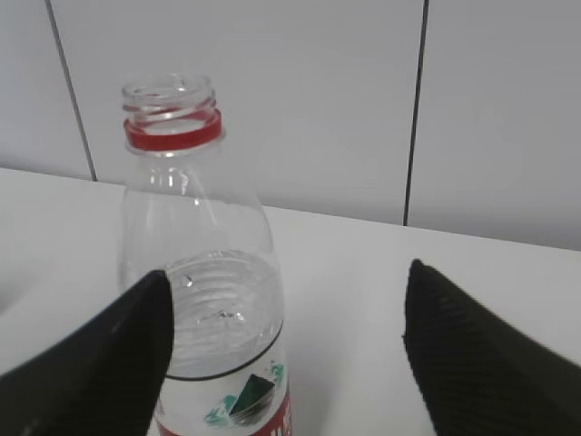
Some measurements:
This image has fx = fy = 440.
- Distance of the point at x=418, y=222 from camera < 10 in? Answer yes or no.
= no
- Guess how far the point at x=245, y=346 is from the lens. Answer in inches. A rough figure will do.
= 7
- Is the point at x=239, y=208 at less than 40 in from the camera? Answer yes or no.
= yes
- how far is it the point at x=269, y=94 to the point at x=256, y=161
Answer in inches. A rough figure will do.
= 3
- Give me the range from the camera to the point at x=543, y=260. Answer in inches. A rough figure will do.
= 16
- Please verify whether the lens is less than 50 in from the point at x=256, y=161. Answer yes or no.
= yes
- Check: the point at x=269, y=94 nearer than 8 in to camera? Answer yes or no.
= no
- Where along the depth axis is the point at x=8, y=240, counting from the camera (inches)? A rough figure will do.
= 19
